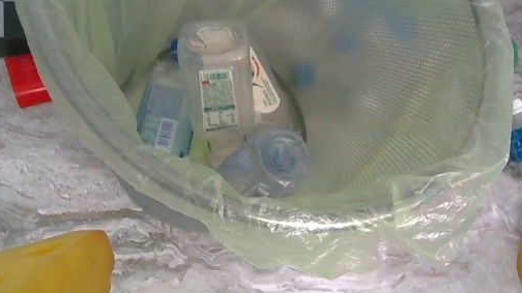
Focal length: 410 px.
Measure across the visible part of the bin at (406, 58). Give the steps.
Real span ≈ 24.0 cm
Opposite edges: (37, 64), (512, 64)
Span in pixels = 512 - 37 = 475 px
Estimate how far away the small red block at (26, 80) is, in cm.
40.2
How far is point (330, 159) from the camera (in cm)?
39.9
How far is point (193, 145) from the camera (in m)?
0.433
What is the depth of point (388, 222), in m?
0.181
